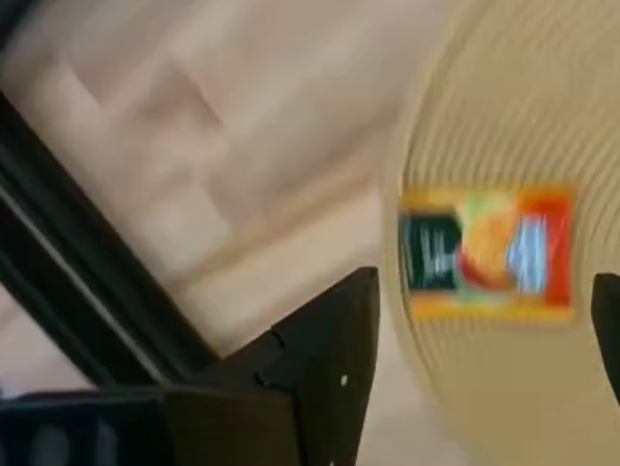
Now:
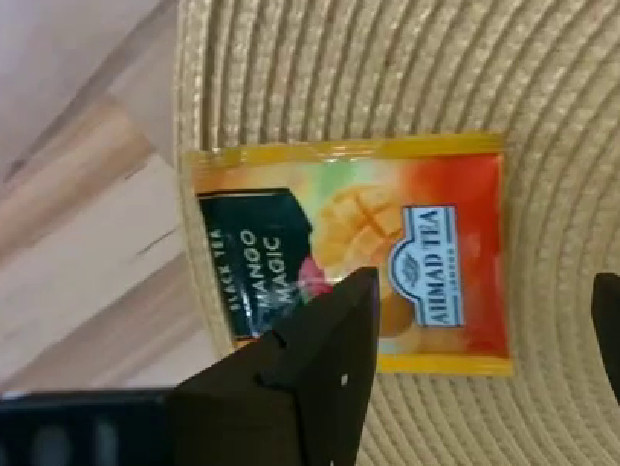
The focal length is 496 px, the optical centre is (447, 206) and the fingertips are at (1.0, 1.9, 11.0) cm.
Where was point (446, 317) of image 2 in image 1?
[535, 287]
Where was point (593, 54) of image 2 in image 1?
out of view
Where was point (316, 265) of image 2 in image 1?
[463, 255]
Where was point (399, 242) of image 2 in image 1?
[511, 242]
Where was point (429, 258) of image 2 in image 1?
[528, 252]
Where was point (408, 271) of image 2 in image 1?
[516, 259]
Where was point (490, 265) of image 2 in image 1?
[561, 257]
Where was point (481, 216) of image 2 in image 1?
[557, 229]
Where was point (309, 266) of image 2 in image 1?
[459, 256]
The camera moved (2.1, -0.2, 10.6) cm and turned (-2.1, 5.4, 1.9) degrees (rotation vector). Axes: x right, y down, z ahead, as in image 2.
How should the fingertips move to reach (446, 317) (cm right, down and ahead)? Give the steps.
Match in image 1: (535, 287)
Lens distortion: small
With the camera's turn undone = (535, 287) rotated by (2.1, -5.4, -1.9) degrees = (489, 265)
Disparity in y = 265 - 317 = -52 px
Pixels from centre = 265 - 206 = 59 px
Depth = (focal length * move down - pixels from centre * move ahead) / disparity = (496 * (-0.2) - 59 * 10.6) / (-52) = (-99.2 - 625.4) / (-52) = -724.6 / (-52) = 13.9 cm
Right of the camera = (x - centre x) * depth / focal length = (446 - 447) * 13.9 / 496 = 0.0 cm
Down from the camera = (y - centre y) * depth / focal length = (317 - 206) * 13.9 / 496 = 3.1 cm
Offset = (right, down, depth) - fingertips = (0.0, 3.1, 13.9) - (1.0, 1.9, 11.0) = (-1.0, 1.2, 2.9) cm
If I closed now, would that point be between the fingertips? no
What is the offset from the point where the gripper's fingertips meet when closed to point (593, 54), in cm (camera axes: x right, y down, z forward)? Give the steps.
Match in image 1: out of view, so can't triangulate
Estimated depth: about 11.2 cm
Right of the camera = (x - centre x) * depth / focal length = (593 - 447) * 11.2 / 496 = 3.3 cm
Down from the camera = (y - centre y) * depth / focal length = (54 - 206) * 11.2 / 496 = -3.4 cm
Offset = (right, down, depth) - fingertips = (3.3, -3.4, 11.2) - (1.0, 1.9, 11.0) = (2.3, -5.3, 0.2) cm
If I closed now, would that point be between the fingertips? no
